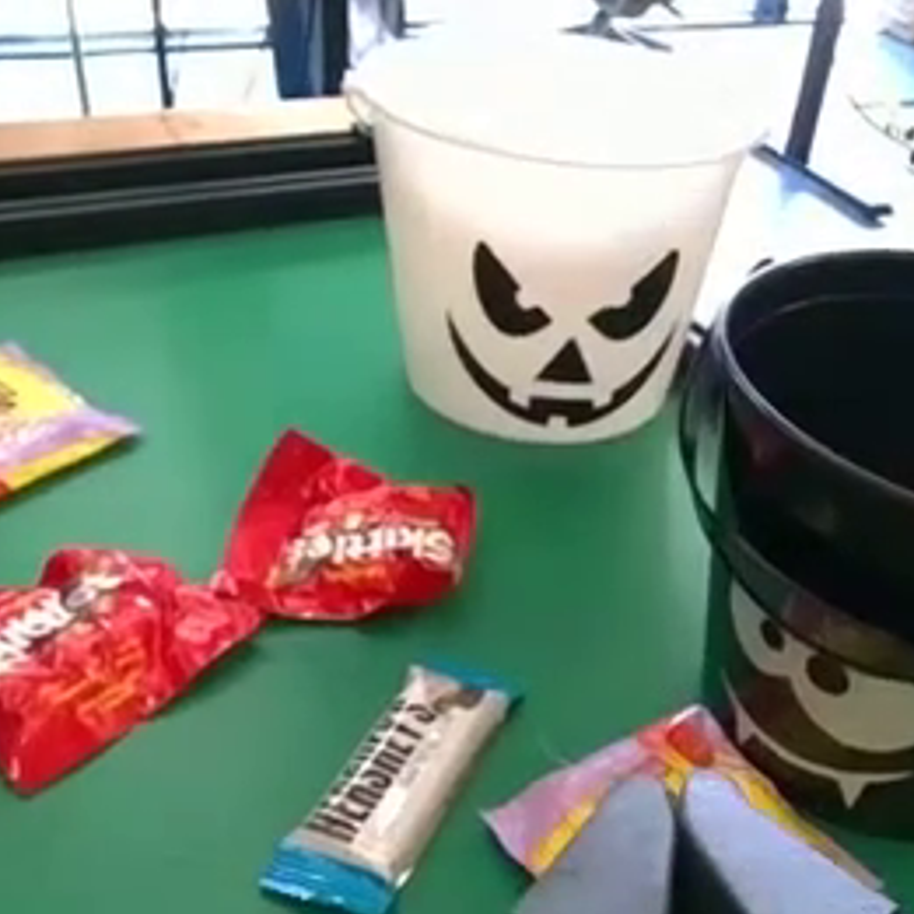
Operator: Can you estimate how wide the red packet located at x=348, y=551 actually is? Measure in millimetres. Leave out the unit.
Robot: 77
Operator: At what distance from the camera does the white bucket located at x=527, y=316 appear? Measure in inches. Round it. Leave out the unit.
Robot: 16
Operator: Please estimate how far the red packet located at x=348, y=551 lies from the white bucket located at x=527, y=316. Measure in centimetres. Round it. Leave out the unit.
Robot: 11
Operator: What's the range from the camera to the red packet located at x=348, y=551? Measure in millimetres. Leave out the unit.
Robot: 364
